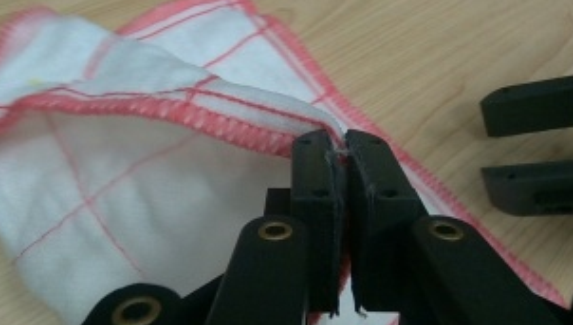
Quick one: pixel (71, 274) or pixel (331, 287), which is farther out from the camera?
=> Pixel (71, 274).
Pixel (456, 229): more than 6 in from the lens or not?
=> No.
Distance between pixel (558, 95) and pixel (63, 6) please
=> ~9.2 in.
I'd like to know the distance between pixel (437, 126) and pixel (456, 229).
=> ~5.7 in.
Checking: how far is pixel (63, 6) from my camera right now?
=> ~8.1 in.
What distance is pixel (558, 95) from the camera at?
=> ~6.7 in.
